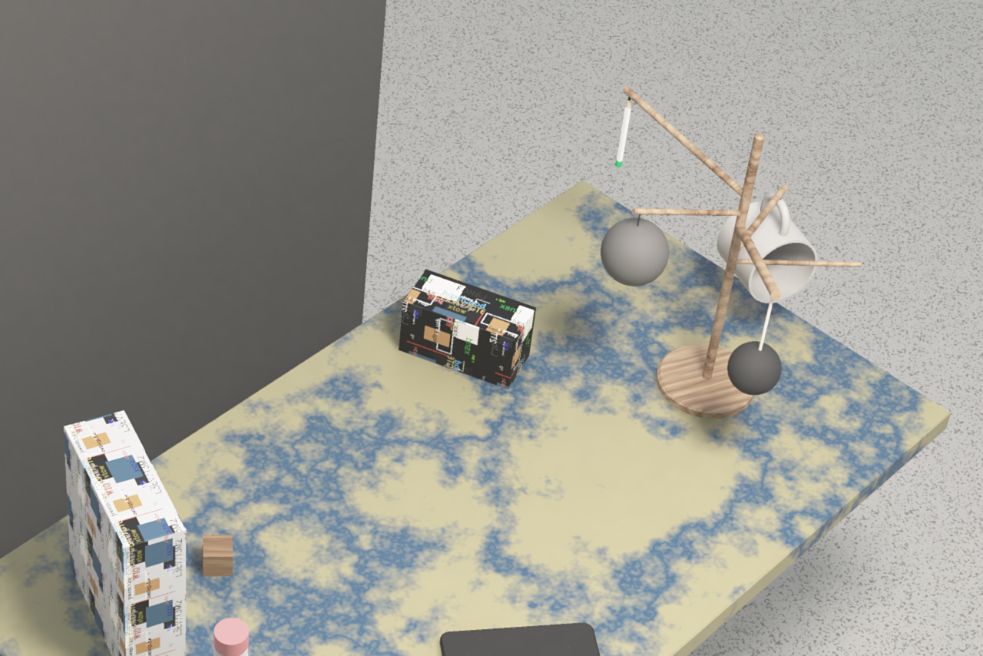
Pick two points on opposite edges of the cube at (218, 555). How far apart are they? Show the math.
True size ≈ 4.1 cm
Edges: (218, 535), (218, 575)
Apparent size = 575 - 535 = 40 px
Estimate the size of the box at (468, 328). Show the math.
True size ≈ 15.2 cm
Edges: (402, 306), (529, 350)
Apparent size = sqrt((529 - 402)^2 + (350 - 306)^2) = 134 px
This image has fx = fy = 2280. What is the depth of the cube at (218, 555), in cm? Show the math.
Depth = focal length * true size / apparent size = 2280 * 4.1 / 40 = 233.7 cm
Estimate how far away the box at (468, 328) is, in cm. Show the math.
Depth = focal length * true size / apparent size = 2280 * 15.2 / 134 = 258.6 cm
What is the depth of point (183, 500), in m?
2.406
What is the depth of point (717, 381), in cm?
259.7
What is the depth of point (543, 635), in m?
2.306
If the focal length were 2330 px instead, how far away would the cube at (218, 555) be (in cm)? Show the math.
Depth = focal length * true size / apparent size = 2330 * 4.1 / 40 = 238.8 cm
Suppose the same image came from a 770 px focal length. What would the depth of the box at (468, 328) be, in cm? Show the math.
Depth = focal length * true size / apparent size = 770 * 15.2 / 134 = 87.3 cm
